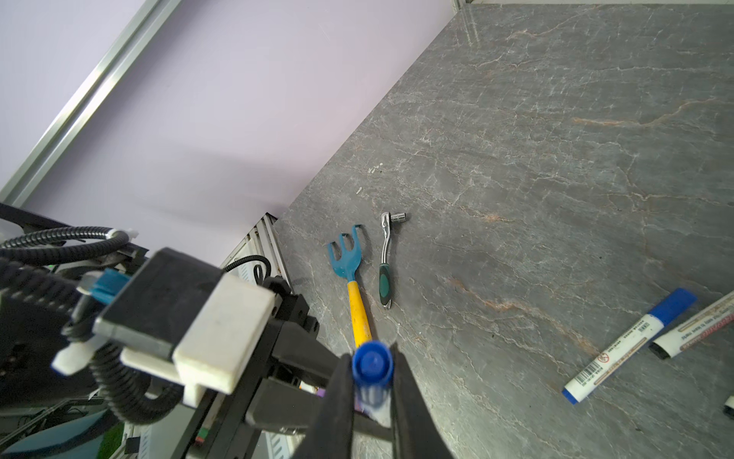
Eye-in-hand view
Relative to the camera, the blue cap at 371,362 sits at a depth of 0.081 m.
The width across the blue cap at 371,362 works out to 0.013 m.
